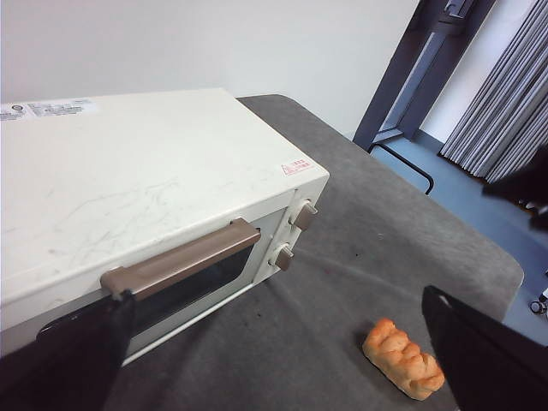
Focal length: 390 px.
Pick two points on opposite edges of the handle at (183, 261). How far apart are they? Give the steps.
Actual span: about 13.2 cm
Edge pixels: (110, 291), (258, 231)
Apparent span = sqrt((258 - 110)^2 + (291 - 231)^2) = 160 px
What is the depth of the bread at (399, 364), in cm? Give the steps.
Actual span: about 5.6 cm
Edge pixels: (388, 378), (417, 345)
Apparent span = sqrt((417 - 388)^2 + (378 - 345)^2) = 44 px
Distance from the camera = focal length * actual span / apparent span = 390 * 5.6 / 44 = 49.6 cm
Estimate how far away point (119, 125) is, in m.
0.385
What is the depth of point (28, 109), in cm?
35.5
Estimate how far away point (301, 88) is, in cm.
126.8
